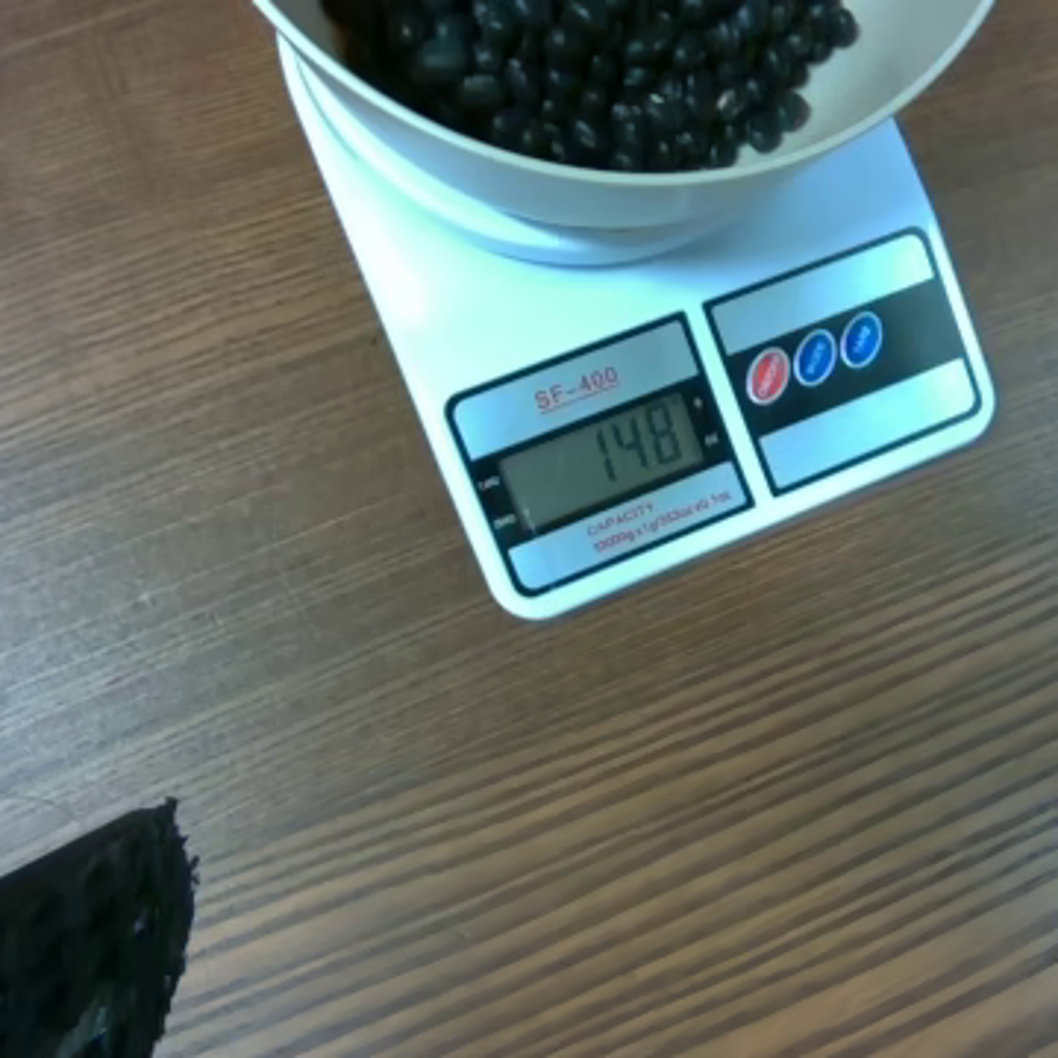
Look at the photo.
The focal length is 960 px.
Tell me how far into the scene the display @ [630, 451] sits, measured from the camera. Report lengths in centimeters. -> 25.2 cm.
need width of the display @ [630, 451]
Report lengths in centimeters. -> 2.0 cm.
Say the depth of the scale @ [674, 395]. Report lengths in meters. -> 0.253 m.
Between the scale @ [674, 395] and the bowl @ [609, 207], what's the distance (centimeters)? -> 7.5 cm.
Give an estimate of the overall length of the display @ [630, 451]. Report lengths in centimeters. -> 5.1 cm.
